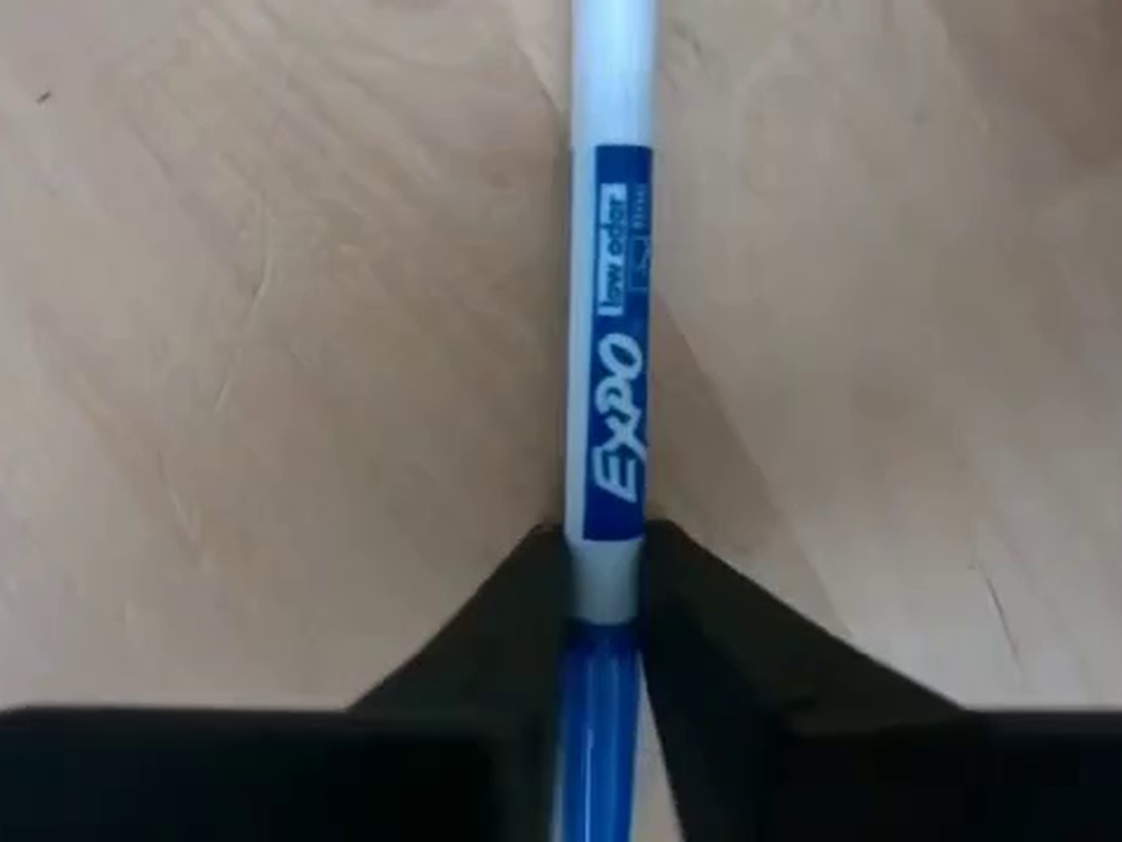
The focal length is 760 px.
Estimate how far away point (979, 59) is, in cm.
8.2
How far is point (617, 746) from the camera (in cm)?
9.6
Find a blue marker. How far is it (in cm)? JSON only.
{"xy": [605, 328], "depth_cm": 8.8}
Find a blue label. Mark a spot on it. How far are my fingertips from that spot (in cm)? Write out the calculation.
Where the fingertips would meet: pixel (593, 555), depth ≈ 10.9 cm
Blue label: pixel (622, 161), depth ≈ 8.4 cm
Ahead = object depth − fingertip depth = 8.4 − 10.9 = -2.5 cm
Right of the fingertips ≈ 0.1 cm
Down from the fingertips ≈ -4.8 cm
Distance = √(ahead² + right² + down²) = √((-2.5)² + 0.1² + (-4.8)²) = 5.4 cm
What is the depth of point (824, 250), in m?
0.09
